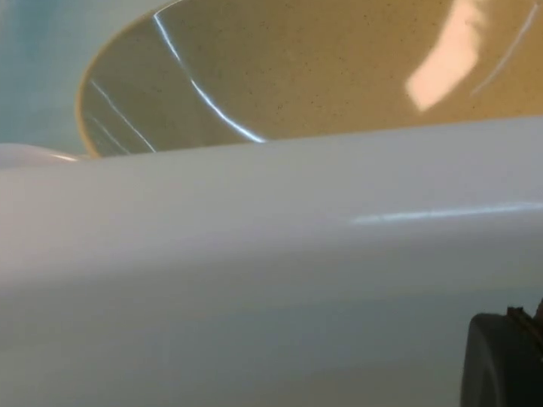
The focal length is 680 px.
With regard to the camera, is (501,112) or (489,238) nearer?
(489,238)

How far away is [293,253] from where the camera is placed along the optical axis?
0.433ft

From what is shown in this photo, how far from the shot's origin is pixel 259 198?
0.444ft

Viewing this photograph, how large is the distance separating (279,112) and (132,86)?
80 mm

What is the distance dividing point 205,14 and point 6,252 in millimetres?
233

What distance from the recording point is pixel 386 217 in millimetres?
133

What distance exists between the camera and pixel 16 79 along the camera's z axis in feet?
1.506

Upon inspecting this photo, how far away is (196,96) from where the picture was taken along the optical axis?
13.26 inches

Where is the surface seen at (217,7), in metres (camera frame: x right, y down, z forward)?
(-0.027, -0.098, 0.340)

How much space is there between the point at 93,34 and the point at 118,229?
0.415m

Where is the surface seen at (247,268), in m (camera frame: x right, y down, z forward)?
(-0.005, 0.013, 0.133)

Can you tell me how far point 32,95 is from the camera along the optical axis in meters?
0.441

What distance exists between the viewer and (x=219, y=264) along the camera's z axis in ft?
0.432

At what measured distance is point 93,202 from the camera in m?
0.136

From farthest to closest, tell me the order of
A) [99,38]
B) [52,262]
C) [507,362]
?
1. [99,38]
2. [52,262]
3. [507,362]

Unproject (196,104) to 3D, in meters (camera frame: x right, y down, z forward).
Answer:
(-0.037, -0.049, 0.336)

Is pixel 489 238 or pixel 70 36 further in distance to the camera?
pixel 70 36

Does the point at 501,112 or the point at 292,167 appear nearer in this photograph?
the point at 292,167

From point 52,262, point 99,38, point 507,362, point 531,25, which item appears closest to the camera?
point 507,362

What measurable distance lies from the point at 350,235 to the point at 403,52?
0.247m

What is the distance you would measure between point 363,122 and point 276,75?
5.1cm

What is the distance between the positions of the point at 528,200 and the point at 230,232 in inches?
2.31

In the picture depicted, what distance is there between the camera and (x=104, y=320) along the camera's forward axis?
0.139 metres
